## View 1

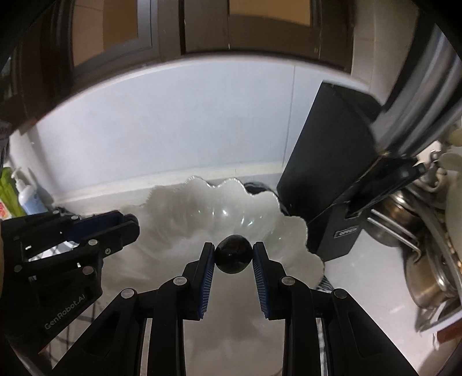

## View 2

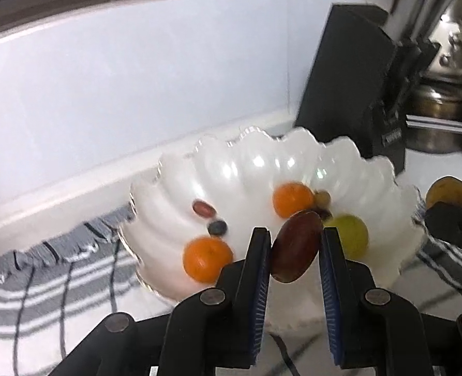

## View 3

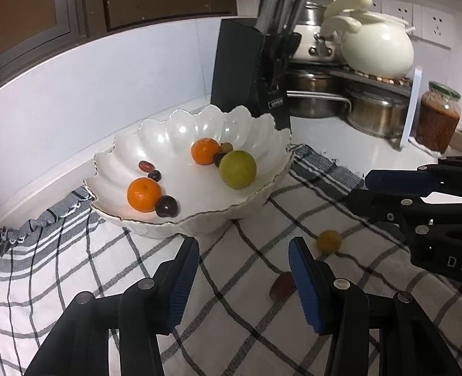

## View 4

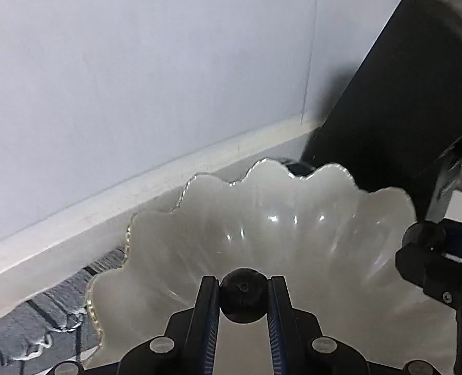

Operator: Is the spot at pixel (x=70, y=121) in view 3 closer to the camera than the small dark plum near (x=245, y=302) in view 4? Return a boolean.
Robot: False
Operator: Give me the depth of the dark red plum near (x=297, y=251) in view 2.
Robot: Approximately 11.4 centimetres.
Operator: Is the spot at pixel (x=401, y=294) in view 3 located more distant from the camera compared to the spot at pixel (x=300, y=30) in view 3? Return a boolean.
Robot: False
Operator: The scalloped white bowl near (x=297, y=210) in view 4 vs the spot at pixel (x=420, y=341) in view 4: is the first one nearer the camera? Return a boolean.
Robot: False
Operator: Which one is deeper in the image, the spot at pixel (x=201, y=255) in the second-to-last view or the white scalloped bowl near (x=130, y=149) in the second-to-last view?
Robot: The white scalloped bowl near (x=130, y=149) in the second-to-last view.
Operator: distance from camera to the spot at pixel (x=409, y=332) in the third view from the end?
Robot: Approximately 6.0 centimetres.
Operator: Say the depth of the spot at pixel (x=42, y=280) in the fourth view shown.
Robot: Approximately 24.3 centimetres.
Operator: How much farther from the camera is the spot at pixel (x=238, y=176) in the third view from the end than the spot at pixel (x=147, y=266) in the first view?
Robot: 16.9 centimetres.
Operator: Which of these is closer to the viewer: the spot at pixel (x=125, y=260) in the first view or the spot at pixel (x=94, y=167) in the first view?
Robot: The spot at pixel (x=125, y=260) in the first view.
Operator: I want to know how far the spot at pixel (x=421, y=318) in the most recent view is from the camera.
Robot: Approximately 20.4 centimetres.
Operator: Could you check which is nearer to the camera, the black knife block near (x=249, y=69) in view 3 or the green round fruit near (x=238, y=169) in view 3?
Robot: The green round fruit.
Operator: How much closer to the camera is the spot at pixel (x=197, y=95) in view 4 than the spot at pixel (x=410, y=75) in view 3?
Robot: 4.1 centimetres.
